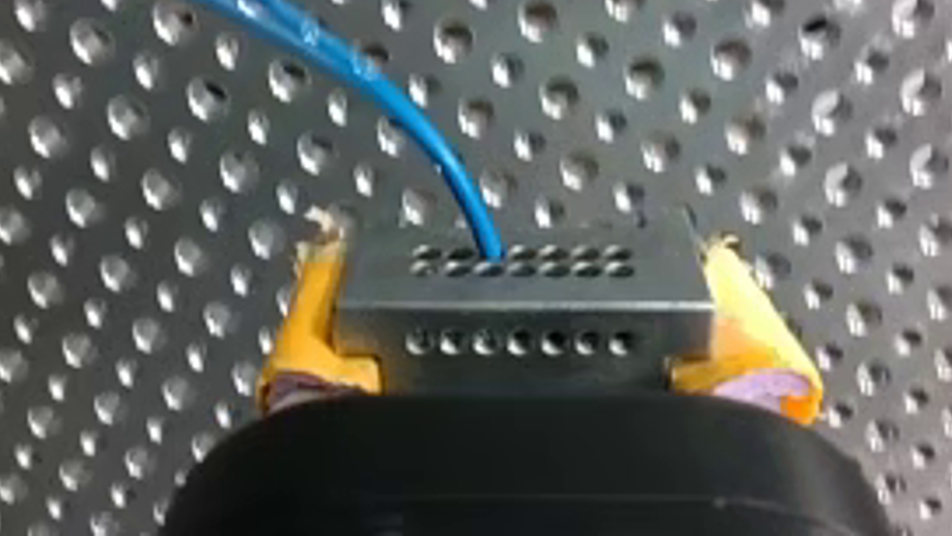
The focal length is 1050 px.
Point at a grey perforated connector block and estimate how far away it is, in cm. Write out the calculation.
Position in the image: (568, 317)
Opposite edges: (336, 317), (707, 299)
Apparent size = √((707 - 336)² + (317 - 299)²) = 371 px
Real size ≈ 4.0 cm
Depth = focal length · real size / apparent size = 1050 · 4.0 / 371 = 11.3 cm
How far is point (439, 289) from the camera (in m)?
0.115
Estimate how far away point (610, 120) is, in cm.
25.1
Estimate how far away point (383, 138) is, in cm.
25.2
